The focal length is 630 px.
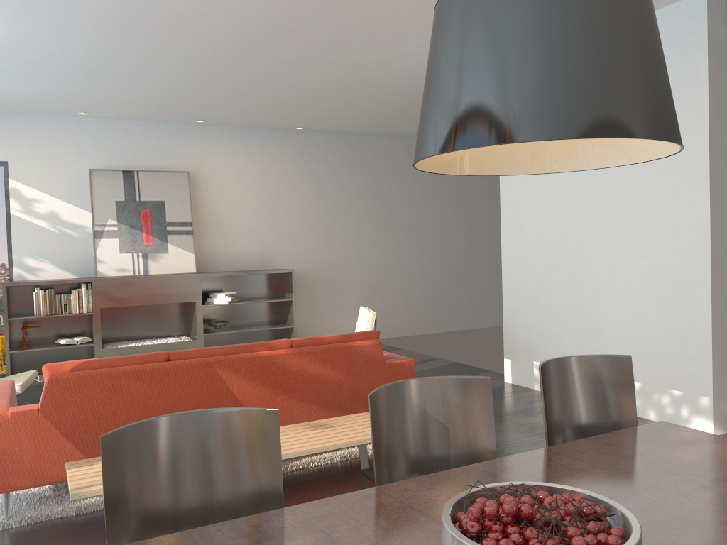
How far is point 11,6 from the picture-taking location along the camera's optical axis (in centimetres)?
430

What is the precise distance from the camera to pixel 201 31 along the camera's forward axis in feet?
16.1

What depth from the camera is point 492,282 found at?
1080 cm

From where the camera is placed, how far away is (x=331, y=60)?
5.77m

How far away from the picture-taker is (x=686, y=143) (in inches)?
180

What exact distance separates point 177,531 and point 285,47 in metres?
4.46

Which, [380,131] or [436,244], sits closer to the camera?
[380,131]

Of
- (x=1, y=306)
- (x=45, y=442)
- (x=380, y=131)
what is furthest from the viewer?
(x=380, y=131)

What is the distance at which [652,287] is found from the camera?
4884 millimetres

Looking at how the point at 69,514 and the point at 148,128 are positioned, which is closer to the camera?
the point at 69,514

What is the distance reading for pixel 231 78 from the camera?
6254 mm

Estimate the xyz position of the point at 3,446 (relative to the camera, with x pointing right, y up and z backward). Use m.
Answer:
(-1.86, -0.93, -3.26)

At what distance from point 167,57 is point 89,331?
3787mm

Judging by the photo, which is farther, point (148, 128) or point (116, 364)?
point (148, 128)

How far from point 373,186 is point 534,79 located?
28.2 ft

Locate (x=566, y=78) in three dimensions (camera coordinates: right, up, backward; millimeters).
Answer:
(365, 339, -1130)

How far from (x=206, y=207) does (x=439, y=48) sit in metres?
7.57

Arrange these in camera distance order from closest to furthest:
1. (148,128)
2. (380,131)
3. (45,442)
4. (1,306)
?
1. (45,442)
2. (1,306)
3. (148,128)
4. (380,131)

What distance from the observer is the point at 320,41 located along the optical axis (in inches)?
206

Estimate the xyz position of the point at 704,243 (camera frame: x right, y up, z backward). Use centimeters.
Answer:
(243, 17, -449)

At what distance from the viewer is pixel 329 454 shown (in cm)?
428

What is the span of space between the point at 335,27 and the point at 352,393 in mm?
2807

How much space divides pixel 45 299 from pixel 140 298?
1.01 meters
